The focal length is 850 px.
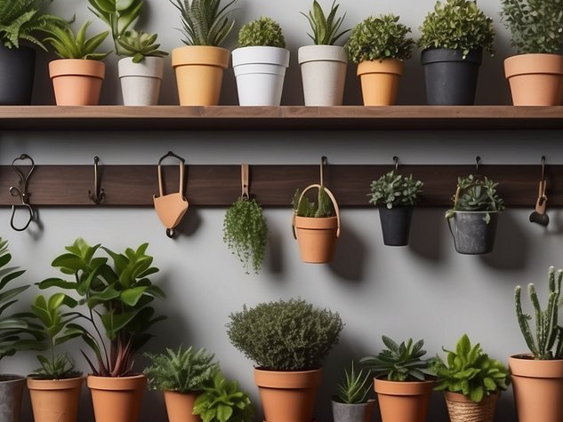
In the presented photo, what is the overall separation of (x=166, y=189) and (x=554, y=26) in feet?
3.41

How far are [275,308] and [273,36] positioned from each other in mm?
659

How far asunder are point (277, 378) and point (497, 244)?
26.6 inches

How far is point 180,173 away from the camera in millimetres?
2205

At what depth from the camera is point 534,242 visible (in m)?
2.20

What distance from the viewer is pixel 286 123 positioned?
82.6 inches

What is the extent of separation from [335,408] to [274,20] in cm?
98

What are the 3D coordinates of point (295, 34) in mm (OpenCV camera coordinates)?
(37, -456, 2225)

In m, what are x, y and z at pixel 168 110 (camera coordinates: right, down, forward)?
(-0.27, -0.24, 2.03)

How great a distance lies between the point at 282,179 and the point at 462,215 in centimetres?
47

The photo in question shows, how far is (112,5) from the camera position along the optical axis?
86.0 inches

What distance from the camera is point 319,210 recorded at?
2.11 metres

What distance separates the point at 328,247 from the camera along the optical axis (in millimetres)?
2109

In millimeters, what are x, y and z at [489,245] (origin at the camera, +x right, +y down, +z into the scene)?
(504, 84, 2066)

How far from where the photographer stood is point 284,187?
7.23 feet

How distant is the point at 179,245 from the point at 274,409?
50 centimetres

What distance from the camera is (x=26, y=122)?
2.12 m

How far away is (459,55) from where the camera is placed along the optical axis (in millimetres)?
2044
